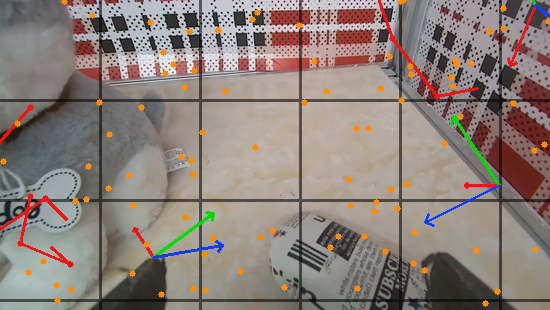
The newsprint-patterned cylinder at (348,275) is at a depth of 16.7 cm.
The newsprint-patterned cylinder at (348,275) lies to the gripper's right.
